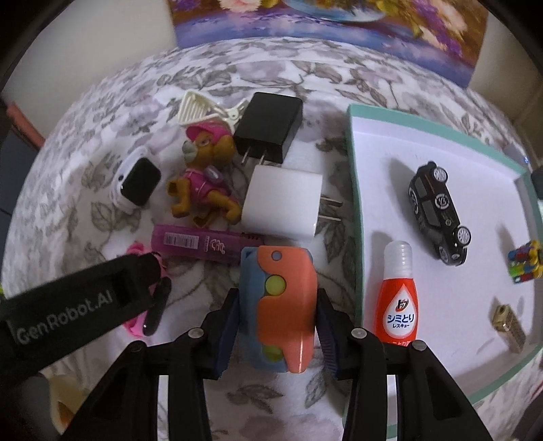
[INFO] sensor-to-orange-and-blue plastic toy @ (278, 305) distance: 9.8 centimetres
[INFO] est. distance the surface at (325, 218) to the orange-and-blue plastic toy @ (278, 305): 6.8 centimetres
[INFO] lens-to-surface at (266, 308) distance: 9.8 centimetres
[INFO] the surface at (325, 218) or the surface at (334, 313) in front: the surface at (334, 313)
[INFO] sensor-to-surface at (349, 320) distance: 8.6 centimetres
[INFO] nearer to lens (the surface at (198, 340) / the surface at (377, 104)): the surface at (198, 340)
